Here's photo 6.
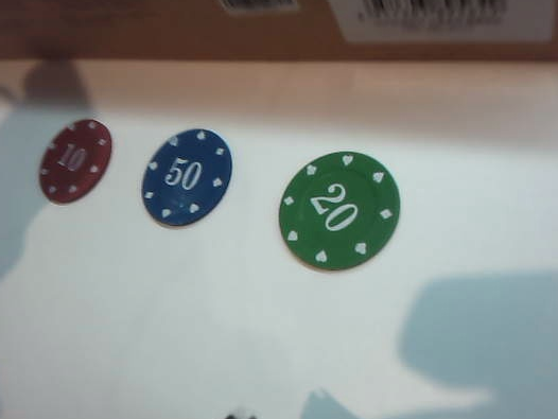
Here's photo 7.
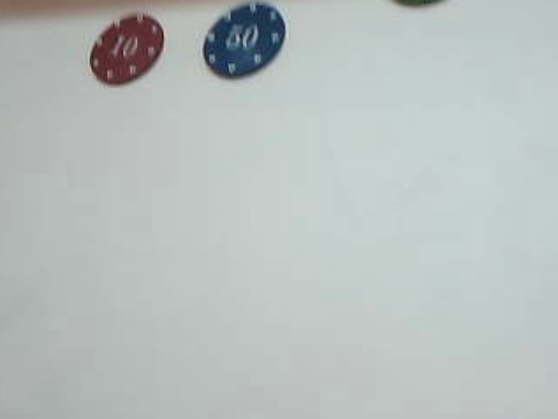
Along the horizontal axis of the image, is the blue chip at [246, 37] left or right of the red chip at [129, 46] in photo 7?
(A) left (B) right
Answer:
B
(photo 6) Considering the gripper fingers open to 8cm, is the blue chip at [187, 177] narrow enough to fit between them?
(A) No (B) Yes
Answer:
B
